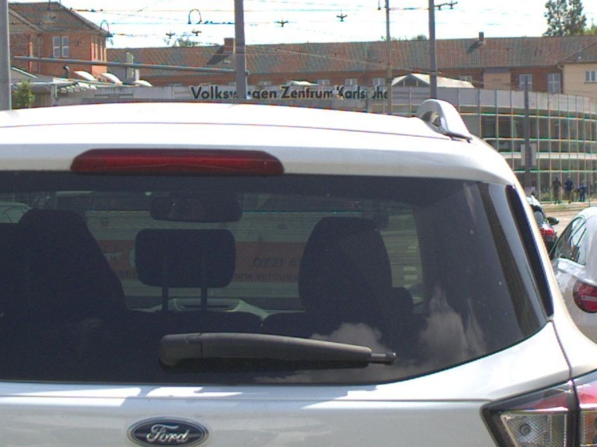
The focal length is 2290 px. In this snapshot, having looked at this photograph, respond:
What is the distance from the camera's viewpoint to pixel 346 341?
3.66 meters

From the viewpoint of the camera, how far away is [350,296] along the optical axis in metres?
3.69

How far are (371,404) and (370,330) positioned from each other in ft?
0.38

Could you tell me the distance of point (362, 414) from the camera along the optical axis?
3611 millimetres

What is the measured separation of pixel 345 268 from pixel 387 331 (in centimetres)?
13

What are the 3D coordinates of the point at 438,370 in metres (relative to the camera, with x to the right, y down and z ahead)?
(0.22, 0.23, 3.66)

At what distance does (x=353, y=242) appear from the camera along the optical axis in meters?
3.72

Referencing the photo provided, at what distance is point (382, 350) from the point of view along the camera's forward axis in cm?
361

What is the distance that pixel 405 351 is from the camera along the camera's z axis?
3675mm

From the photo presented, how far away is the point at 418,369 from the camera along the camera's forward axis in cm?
363

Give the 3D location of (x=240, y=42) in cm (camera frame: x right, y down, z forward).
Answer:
(-184, -571, 7240)

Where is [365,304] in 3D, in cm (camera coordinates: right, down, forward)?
(11, 13, 366)

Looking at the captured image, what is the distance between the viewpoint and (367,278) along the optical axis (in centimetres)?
366

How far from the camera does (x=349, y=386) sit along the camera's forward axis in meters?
3.65
